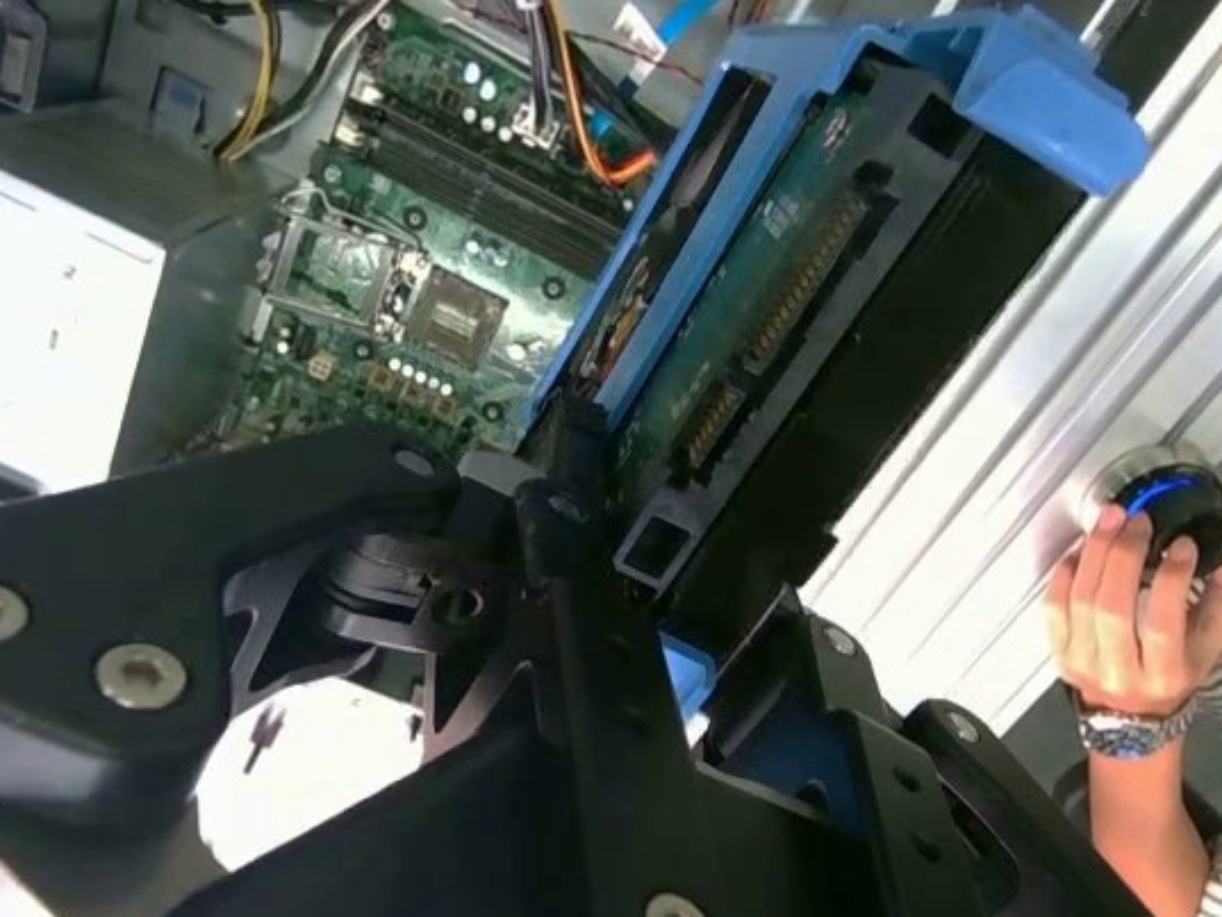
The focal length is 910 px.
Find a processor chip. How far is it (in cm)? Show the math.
Pixel: (453, 317)
Edges: (419, 301), (493, 336)
Apparent size = sqrt((493 - 419)**2 + (336 - 301)**2) = 82 px
Real size ~ 4.1 cm
Distance = focal length * real size / apparent size = 910 * 4.1 / 82 = 45.5 cm
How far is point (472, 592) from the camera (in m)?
0.110
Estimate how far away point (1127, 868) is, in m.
0.666
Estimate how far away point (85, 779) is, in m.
0.062
